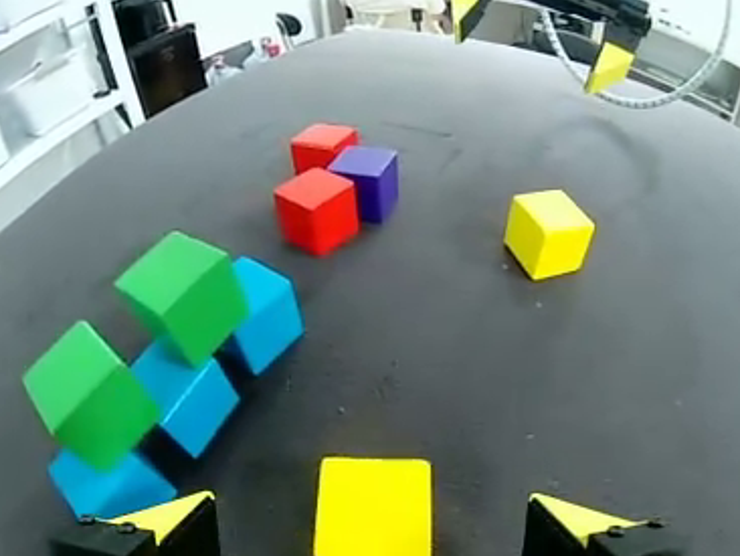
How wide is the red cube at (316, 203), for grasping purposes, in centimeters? I'd say 4.0 cm.
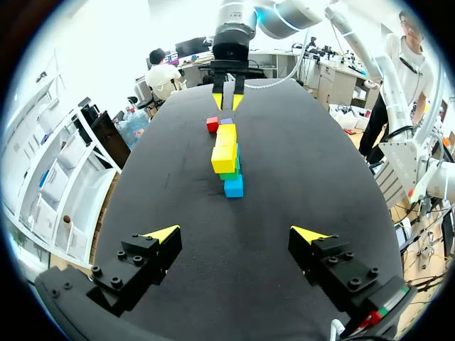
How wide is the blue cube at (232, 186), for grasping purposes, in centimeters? I'd say 3.1 cm.
